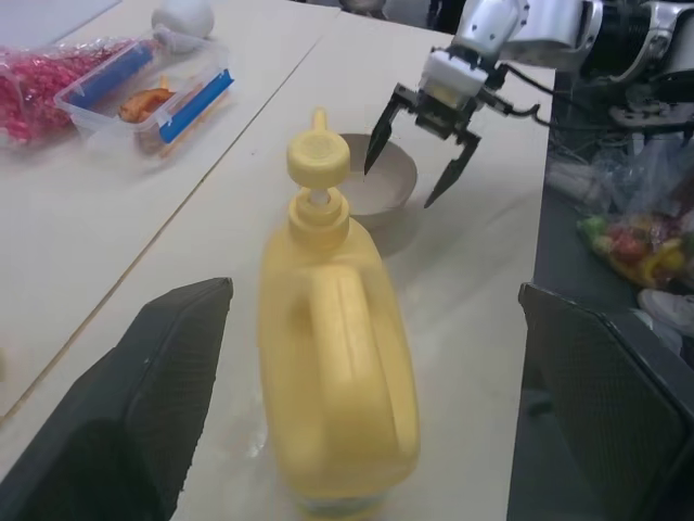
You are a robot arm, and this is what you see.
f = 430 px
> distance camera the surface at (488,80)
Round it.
Roughly 0.35 m.
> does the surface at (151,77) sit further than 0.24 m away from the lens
Yes.
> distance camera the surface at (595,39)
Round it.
Roughly 0.34 m.
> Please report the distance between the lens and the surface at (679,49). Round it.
Roughly 0.33 m.
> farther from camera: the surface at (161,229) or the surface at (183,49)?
The surface at (183,49).
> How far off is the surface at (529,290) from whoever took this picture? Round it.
Roughly 0.10 m.
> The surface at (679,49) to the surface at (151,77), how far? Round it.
Roughly 0.58 m.
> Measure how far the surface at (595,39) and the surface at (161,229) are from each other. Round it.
Roughly 0.43 m.
